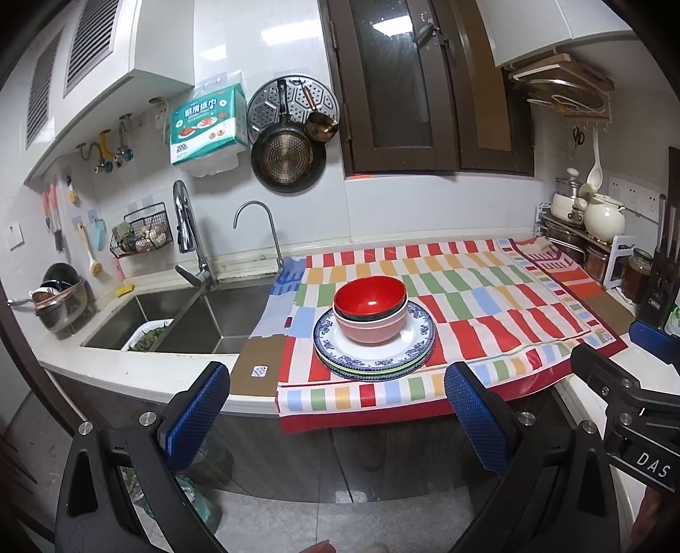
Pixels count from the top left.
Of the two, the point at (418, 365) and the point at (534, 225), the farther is the point at (534, 225).
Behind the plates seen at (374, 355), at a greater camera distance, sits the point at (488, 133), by 10.6 inches.
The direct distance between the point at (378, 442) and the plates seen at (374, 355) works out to 7.5 inches.
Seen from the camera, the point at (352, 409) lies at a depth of 13.4 inches.
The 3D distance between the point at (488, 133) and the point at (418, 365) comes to 31.6 inches.
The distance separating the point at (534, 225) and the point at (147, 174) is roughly 55.0 inches.
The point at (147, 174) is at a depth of 26.6 inches.
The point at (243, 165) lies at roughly 26.8 inches from the camera.
